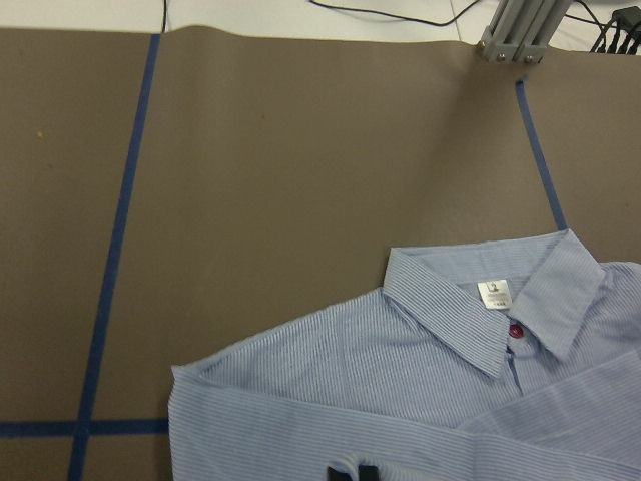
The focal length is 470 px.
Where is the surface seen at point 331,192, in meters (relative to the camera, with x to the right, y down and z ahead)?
(0.009, -0.046, 0.430)

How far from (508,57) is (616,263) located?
0.253 m

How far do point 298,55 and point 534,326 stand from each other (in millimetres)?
363

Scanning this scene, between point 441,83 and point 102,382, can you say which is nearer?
point 102,382

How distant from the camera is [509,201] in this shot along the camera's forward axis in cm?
43.9

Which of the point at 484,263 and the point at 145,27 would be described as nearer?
the point at 484,263

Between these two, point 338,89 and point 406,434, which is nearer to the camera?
point 406,434

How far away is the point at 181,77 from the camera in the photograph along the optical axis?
0.485 m

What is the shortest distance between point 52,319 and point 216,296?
125mm

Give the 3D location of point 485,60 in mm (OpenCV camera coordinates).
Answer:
(185, -205, 524)

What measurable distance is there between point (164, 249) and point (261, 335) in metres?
0.112

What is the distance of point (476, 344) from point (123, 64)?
0.441 m

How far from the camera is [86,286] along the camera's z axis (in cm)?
37.2

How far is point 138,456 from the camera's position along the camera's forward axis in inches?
12.53

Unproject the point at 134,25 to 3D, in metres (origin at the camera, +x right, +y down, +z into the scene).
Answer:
(-0.269, -0.314, 0.670)

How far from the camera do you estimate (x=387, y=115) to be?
47.9cm

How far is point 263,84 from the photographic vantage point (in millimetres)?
488

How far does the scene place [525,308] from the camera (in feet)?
1.263

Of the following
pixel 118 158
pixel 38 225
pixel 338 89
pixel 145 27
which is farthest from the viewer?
pixel 145 27

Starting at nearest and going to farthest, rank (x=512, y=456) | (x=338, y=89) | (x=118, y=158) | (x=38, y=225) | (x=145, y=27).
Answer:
1. (x=512, y=456)
2. (x=38, y=225)
3. (x=118, y=158)
4. (x=338, y=89)
5. (x=145, y=27)

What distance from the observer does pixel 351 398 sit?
0.342 m

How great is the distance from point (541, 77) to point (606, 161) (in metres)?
0.122

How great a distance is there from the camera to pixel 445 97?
49.7 centimetres
